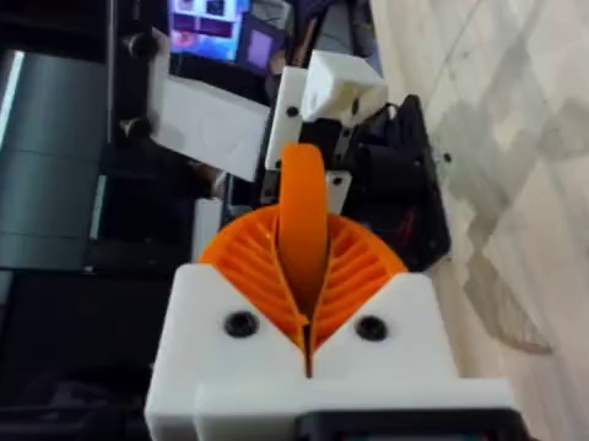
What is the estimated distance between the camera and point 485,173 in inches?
15.27

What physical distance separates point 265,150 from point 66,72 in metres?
3.166

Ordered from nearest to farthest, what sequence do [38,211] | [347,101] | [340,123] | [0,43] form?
[347,101]
[340,123]
[38,211]
[0,43]

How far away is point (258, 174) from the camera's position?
334 mm

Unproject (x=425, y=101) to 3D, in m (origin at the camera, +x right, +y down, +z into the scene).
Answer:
(0.148, -0.136, 0.504)

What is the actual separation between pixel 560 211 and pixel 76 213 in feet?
8.744

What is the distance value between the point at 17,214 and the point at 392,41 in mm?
2494

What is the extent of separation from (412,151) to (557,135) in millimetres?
174

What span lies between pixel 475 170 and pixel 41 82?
10.341 ft

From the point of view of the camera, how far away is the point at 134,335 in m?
1.258

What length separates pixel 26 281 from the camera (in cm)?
123.3

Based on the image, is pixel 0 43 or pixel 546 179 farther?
pixel 0 43

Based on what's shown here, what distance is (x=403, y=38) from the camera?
0.578 metres

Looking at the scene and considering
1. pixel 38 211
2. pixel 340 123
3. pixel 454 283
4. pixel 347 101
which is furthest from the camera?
pixel 38 211

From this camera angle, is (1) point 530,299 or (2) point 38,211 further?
(2) point 38,211

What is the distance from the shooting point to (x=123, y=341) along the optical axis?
124.1cm

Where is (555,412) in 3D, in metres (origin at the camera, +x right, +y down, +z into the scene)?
(0.171, 0.126, 0.293)

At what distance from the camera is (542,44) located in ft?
1.096

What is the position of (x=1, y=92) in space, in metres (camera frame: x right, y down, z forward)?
(-1.780, -0.782, 2.734)

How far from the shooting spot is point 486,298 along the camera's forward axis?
1.216 ft

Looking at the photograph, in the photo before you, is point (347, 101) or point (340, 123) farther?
point (340, 123)

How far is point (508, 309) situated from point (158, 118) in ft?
1.008

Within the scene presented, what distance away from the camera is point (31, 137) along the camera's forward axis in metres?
2.680
